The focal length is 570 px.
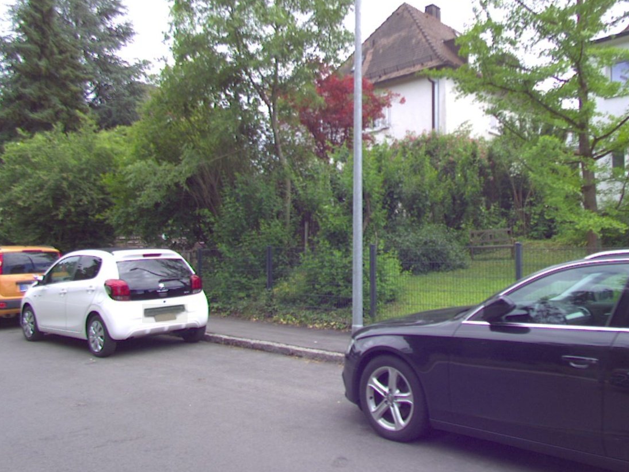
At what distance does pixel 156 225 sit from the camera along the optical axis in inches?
587

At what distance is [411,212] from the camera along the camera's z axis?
14.3 meters

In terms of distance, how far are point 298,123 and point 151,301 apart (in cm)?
865

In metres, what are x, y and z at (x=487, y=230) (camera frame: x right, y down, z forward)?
(5.00, -0.15, 16.14)

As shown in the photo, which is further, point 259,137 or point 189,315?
point 259,137

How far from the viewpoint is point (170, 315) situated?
841 centimetres

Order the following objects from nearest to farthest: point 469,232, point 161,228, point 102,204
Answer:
1. point 161,228
2. point 469,232
3. point 102,204

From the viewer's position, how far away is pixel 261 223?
13024 mm

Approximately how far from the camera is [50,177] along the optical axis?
58.1 ft

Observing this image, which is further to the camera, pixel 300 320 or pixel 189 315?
pixel 300 320

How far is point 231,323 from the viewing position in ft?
34.4

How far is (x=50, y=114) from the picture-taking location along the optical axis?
26013mm

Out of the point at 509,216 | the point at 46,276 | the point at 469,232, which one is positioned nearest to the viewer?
the point at 46,276

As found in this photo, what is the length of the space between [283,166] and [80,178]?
7781 millimetres

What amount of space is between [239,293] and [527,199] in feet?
40.8

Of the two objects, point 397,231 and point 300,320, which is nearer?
point 300,320

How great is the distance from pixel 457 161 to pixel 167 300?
41.9 ft

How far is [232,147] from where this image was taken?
1420 centimetres

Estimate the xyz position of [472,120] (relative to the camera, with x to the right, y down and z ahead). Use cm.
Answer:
(690, -492, 2445)

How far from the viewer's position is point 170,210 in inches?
615

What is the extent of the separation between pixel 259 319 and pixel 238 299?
1103 mm

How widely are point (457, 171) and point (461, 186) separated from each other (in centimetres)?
292

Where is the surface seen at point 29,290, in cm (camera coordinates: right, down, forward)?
(-454, 85, 974)
